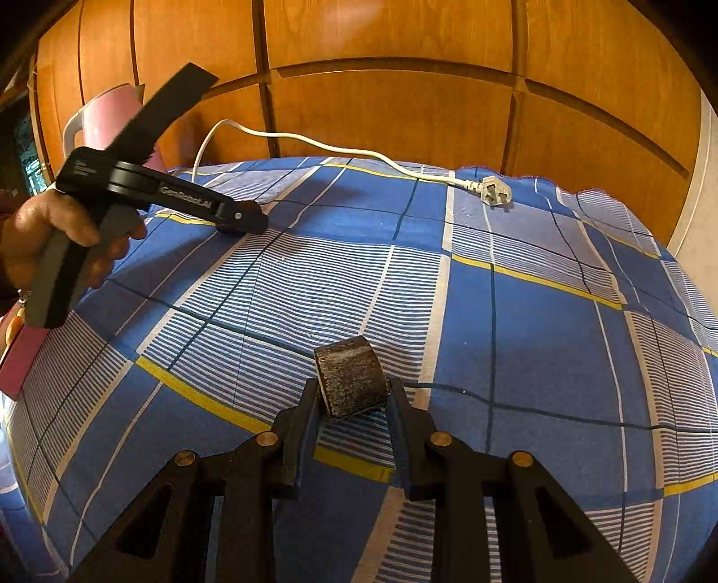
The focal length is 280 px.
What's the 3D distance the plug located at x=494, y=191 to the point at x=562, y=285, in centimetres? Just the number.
13.4
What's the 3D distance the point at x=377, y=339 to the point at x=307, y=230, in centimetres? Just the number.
12.5
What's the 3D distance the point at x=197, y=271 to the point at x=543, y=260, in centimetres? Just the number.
28.8
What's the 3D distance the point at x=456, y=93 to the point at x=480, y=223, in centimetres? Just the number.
22.0
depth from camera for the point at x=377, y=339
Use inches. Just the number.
5.8
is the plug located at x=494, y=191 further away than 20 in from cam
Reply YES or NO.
NO
